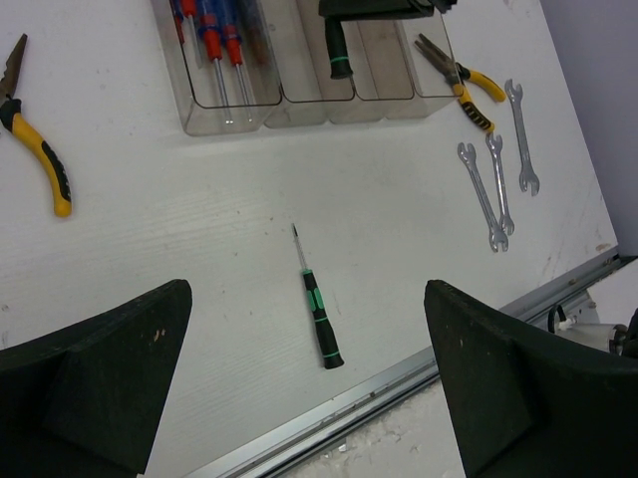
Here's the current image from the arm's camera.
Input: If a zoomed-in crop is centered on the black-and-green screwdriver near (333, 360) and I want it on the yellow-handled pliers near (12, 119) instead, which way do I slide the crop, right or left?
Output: left
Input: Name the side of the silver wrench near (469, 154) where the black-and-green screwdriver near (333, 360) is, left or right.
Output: left
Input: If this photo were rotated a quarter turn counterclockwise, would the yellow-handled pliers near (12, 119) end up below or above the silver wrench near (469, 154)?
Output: below
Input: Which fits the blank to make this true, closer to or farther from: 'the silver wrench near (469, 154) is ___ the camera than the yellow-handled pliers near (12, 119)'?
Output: farther from
